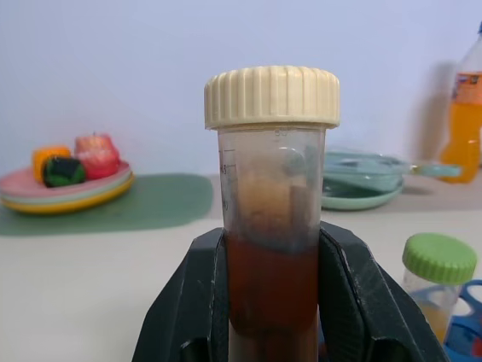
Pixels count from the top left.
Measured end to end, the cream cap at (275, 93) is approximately 3 centimeters.
